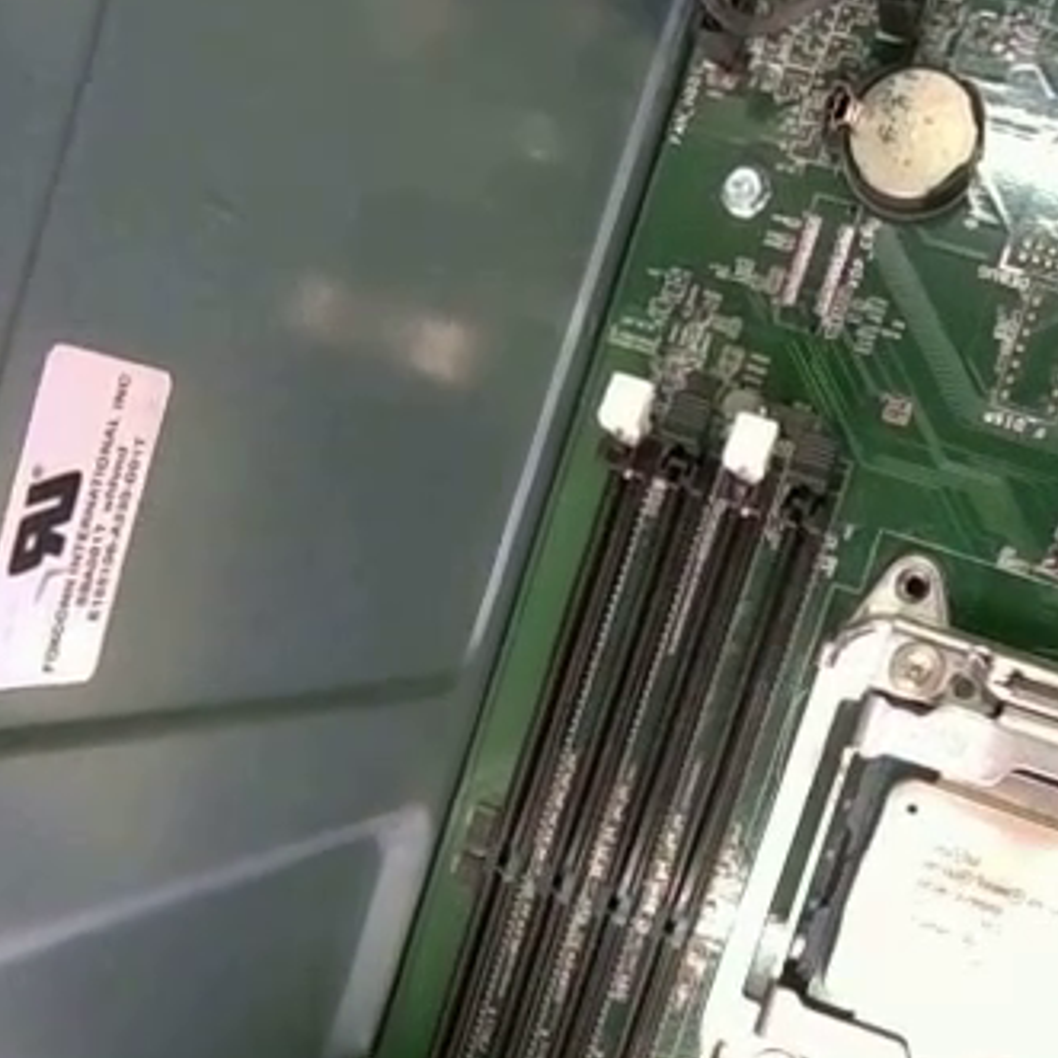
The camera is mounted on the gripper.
The span of the white label seen at <91, 439> along its longest direction is 1 inch.
